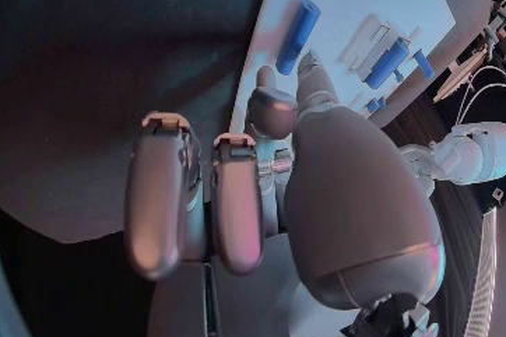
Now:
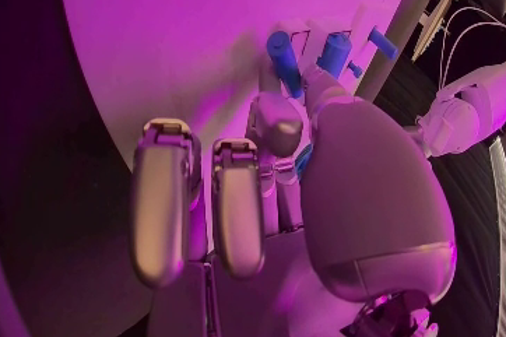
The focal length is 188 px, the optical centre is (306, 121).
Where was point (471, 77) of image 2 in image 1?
[484, 126]
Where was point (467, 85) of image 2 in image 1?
[479, 131]
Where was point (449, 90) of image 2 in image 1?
[463, 128]
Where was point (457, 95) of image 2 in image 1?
[469, 135]
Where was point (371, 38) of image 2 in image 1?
[415, 56]
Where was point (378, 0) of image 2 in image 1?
[428, 29]
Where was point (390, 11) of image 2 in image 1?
[433, 43]
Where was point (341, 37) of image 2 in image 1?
[403, 43]
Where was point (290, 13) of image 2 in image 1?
[380, 9]
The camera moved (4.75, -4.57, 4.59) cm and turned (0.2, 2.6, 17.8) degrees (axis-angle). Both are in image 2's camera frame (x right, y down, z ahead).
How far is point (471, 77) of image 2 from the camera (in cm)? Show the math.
In image 1: (484, 126)
Lens distortion: too large to triangulate
Depth: about 31.1 cm
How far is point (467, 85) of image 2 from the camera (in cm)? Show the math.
In image 1: (479, 131)
Lens distortion: too large to triangulate
Depth: about 30.8 cm
